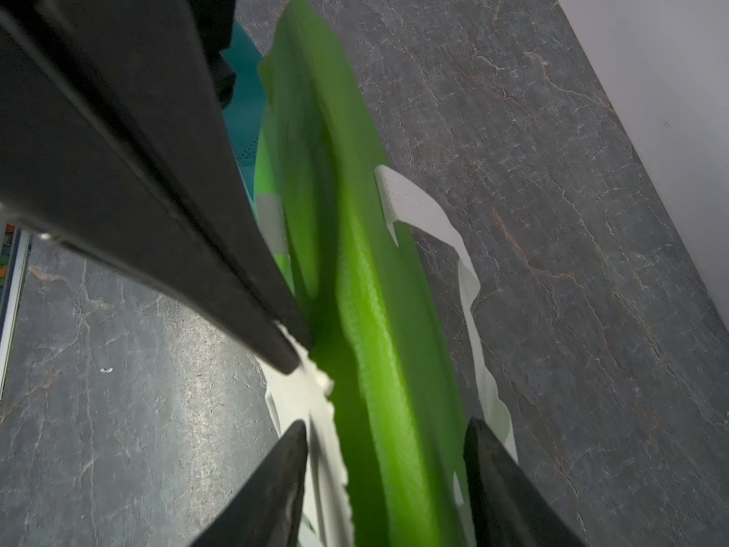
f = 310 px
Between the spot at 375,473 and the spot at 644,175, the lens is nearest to the spot at 375,473.
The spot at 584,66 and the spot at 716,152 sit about 196 millimetres from each other.
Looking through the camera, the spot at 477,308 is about 307 millimetres away.
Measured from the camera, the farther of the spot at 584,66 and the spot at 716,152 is the spot at 584,66.
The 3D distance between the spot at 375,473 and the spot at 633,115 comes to 477 millimetres.
